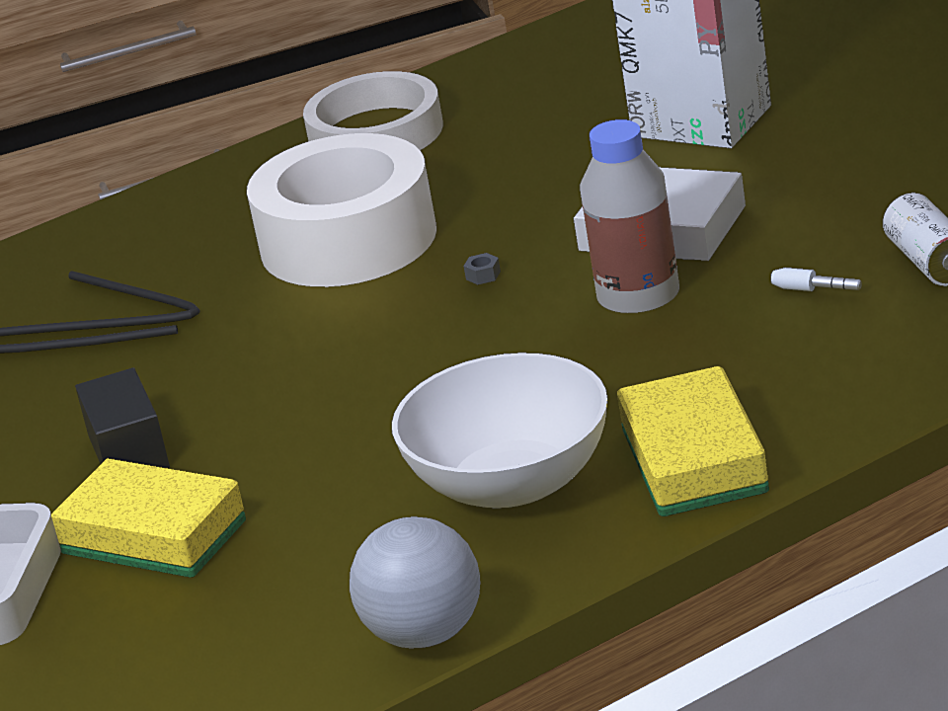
1. Which of these is closer to the viewer: the spot at pixel <199, 148> or the sponge at <692, 441>?
the sponge at <692, 441>
2. distance from camera to the spot at pixel <408, 291>?
about 1.8 meters
3. how far away is the bowl at <502, 428> from the camera in this shot
about 1.6 meters
4. What depth does the camera see the spot at pixel <388, 147> at?
about 1.9 meters
5. Camera-wise, the spot at pixel <702, 431> or the spot at pixel <399, 63>, which is closer?
the spot at pixel <702, 431>
